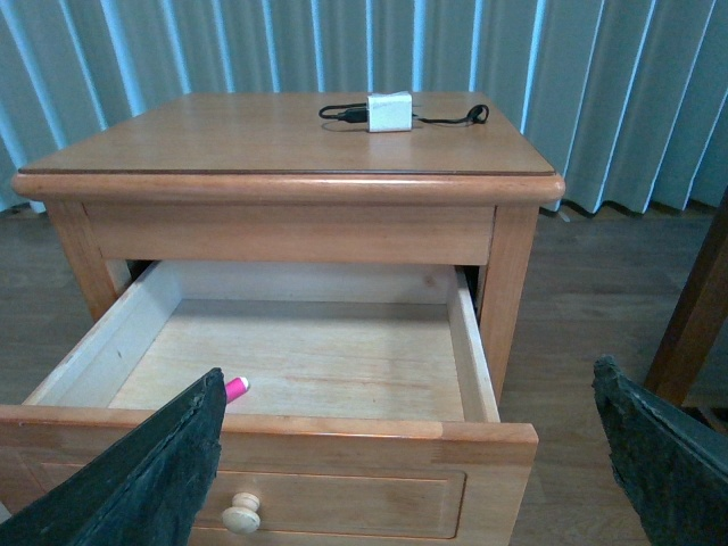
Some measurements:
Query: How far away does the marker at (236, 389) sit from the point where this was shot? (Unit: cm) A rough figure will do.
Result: 43
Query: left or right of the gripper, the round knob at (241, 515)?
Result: left
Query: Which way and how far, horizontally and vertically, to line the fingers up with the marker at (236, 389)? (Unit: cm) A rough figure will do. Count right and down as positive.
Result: -13, 23
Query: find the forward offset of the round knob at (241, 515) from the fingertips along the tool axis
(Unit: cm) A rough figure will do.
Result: 9
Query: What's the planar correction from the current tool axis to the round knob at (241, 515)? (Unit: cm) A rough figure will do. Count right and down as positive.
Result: -9, 20
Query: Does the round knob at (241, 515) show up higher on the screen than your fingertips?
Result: no
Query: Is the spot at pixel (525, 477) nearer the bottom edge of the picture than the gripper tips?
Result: yes
